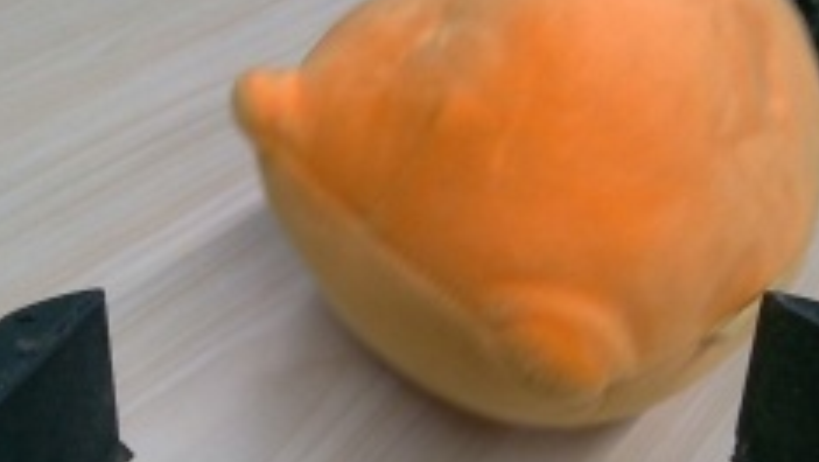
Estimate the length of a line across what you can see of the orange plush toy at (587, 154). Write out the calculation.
True span: about 12.0 cm
Endpoints: (336, 307), (800, 26)
Span in the image = sqrt((800 - 336)^2 + (307 - 26)^2) = 542 px
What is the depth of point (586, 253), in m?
0.139
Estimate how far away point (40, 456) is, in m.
0.077
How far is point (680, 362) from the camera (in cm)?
15.6
